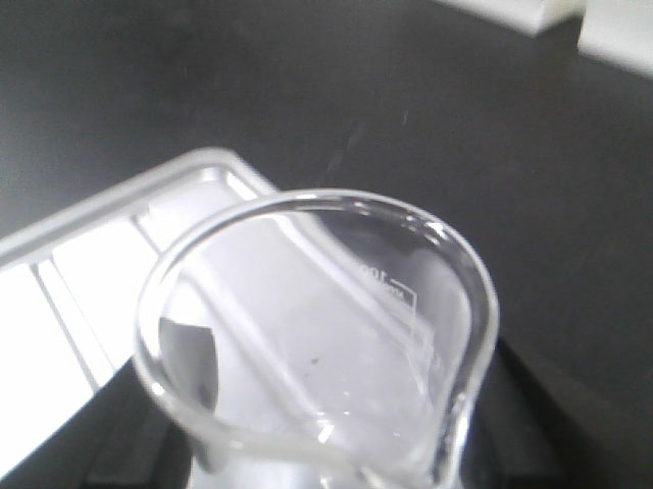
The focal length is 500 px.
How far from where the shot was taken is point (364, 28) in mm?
398

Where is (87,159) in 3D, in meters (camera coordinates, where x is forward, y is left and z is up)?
(0.283, 0.133, 0.038)

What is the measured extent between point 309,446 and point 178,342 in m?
0.034

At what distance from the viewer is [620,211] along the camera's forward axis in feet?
0.796

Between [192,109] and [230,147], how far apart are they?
0.163 ft

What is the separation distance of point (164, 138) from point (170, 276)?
0.210 meters

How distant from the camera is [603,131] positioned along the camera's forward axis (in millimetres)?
289

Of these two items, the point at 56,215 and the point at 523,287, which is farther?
the point at 56,215

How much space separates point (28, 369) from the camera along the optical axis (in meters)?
0.183

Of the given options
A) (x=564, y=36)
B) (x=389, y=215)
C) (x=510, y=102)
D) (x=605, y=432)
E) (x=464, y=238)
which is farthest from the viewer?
(x=564, y=36)

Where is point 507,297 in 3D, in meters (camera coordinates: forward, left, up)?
(0.208, -0.075, -0.029)

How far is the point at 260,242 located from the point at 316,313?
0.338 ft

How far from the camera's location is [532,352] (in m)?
0.094

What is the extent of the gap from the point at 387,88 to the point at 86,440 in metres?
0.295

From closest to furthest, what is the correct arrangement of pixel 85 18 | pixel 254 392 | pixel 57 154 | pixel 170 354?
1. pixel 170 354
2. pixel 254 392
3. pixel 57 154
4. pixel 85 18

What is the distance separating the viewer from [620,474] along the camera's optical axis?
0.061 metres

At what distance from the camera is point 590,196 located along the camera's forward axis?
0.251m

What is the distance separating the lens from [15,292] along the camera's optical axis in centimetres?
20.9

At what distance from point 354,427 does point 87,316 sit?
0.117 meters

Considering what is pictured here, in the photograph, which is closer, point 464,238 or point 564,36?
point 464,238

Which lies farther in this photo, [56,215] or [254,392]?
[56,215]

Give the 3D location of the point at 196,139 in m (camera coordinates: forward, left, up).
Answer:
(0.294, 0.075, 0.052)

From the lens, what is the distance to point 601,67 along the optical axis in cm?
31.7
